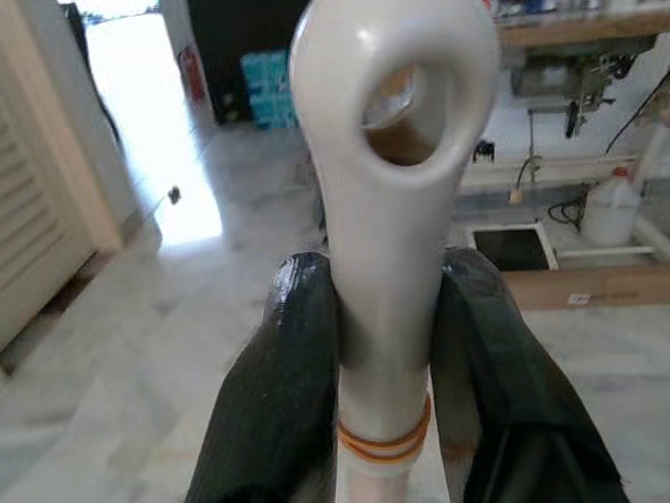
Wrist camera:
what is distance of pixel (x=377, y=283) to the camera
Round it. Roughly 8 cm.
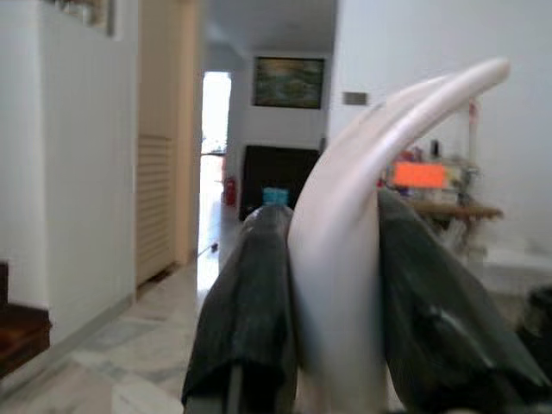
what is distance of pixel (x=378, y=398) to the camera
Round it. Roughly 7 cm.
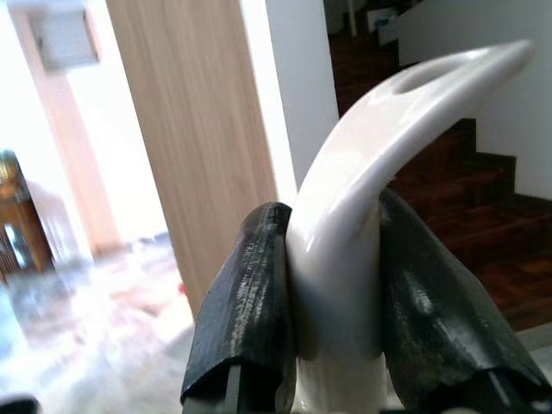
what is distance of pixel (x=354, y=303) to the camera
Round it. Roughly 6 cm.
